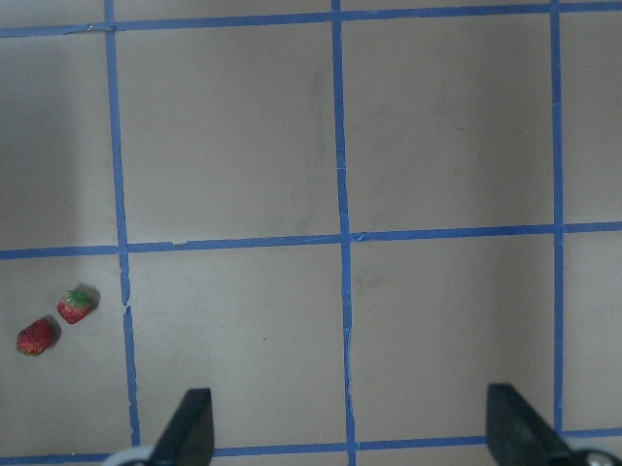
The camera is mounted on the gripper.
Is the small red strawberry at (76, 305) at a distance of less than 30 centimetres from the tips of the gripper fingers? Return a boolean.

False

